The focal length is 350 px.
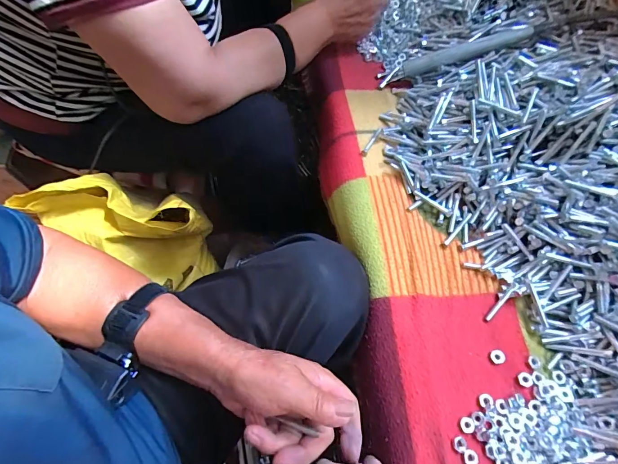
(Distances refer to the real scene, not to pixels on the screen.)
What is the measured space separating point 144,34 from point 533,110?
49.0 centimetres

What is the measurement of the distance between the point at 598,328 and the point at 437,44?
0.477m

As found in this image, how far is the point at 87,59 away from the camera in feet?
1.703

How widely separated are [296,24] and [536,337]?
54.5 centimetres

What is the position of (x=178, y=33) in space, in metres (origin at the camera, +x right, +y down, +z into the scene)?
(-0.164, -0.250, 0.439)

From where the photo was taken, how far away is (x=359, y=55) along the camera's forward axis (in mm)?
619

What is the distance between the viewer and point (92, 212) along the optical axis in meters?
0.633

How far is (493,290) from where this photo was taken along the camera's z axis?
42.8cm

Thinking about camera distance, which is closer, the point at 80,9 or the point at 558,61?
the point at 80,9

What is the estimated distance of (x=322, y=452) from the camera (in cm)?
31.4

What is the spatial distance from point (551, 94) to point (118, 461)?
23.84 inches

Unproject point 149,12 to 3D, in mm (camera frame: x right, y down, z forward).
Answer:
(-188, -257, 410)

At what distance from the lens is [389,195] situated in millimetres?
485

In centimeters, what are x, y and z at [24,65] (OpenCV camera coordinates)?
(-42.0, -24.5, 51.4)

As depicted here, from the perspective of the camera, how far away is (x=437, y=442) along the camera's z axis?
34.2 cm

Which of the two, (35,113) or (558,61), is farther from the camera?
(35,113)

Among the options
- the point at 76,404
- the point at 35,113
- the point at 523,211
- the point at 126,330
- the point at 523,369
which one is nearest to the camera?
the point at 76,404

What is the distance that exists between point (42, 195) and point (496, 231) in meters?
0.709

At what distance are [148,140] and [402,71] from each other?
45.5cm

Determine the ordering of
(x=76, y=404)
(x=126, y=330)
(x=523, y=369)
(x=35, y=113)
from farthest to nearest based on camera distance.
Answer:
1. (x=35, y=113)
2. (x=523, y=369)
3. (x=126, y=330)
4. (x=76, y=404)

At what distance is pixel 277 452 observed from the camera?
11.95 inches

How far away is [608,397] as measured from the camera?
35.2 cm

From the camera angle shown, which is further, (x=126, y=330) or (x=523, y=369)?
(x=523, y=369)
